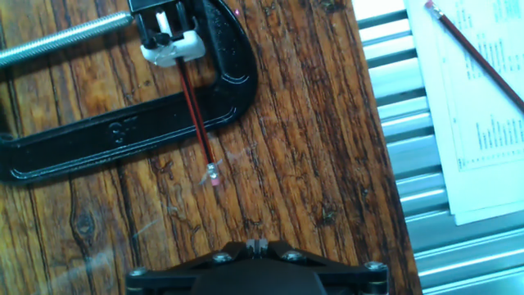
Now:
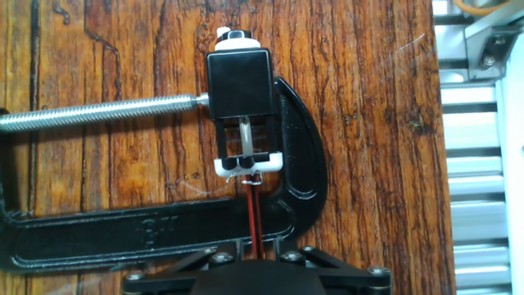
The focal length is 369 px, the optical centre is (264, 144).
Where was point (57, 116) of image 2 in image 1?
[22, 50]
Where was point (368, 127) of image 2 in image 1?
[286, 14]
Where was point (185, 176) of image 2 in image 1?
[138, 85]
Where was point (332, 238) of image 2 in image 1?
[272, 115]
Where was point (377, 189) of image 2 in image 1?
[303, 67]
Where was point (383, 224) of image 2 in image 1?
[312, 95]
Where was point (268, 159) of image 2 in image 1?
[182, 37]
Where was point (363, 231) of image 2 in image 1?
[296, 104]
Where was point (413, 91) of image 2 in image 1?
out of view
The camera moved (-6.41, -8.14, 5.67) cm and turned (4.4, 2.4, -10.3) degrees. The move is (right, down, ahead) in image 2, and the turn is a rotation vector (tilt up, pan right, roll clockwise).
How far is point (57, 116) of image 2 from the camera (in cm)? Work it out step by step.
Match in image 1: (22, 50)
Lens distortion: small
With the camera's turn undone = (22, 50) rotated by (-4.4, -2.4, 10.3) degrees = (23, 34)
Parallax in y = 34 - 116 = -82 px
Pixels from centre = 34 - 144 = -110 px
Depth = (focal length · move down - pixels from centre · move ahead) / parallax = (369 · (-8.14) - (-110) · 5.67) / (-82) = (-3003.66 - (-623.7)) / (-82) = -2379.96 / (-82) = 29.0 cm
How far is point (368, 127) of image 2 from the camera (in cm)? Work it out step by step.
Match in image 1: (286, 14)
Lens distortion: small
With the camera's turn undone = (286, 14) rotated by (-4.4, -2.4, 10.3) degrees = (290, 50)
Parallax in x = 290 - 368 = -78 px
Pixels from centre = 290 - 264 = 26 px
Depth = (focal length · move right - pixels from centre · move ahead) / parallax = (369 · (-6.41) - 26 · 5.67) / (-78) = (-2365.29 - 147.42) / (-78) = -2512.71 / (-78) = 32.2 cm
